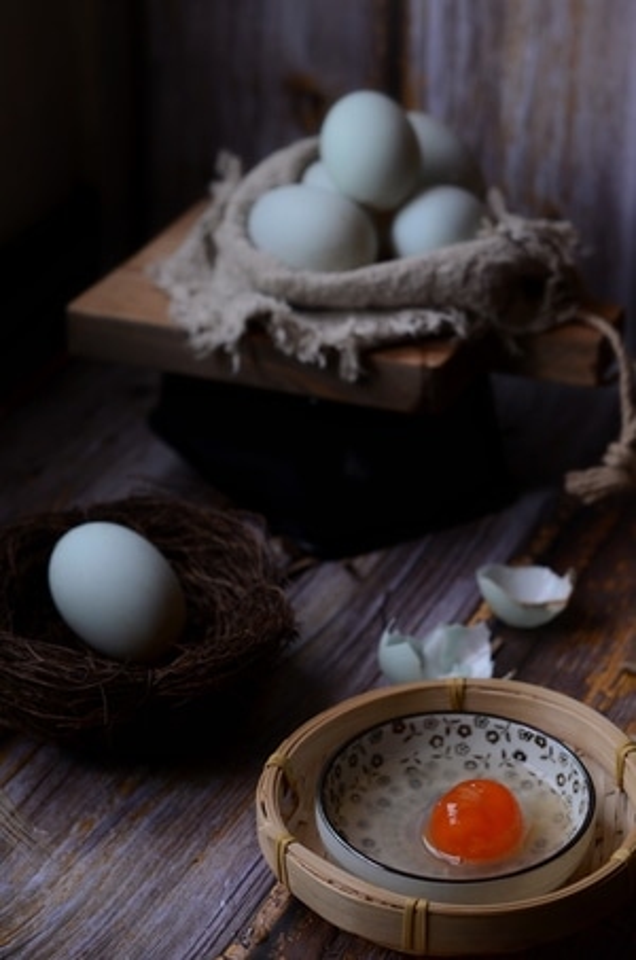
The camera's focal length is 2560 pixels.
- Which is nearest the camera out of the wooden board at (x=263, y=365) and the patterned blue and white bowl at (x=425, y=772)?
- the patterned blue and white bowl
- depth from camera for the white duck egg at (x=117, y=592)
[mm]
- about 973 mm
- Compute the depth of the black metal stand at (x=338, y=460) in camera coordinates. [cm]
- about 111.4 cm
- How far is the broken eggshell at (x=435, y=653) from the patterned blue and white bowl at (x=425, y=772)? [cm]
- about 9.2 cm
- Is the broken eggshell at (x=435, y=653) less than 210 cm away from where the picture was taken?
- yes
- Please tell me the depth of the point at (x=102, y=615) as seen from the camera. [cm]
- about 97.6 cm
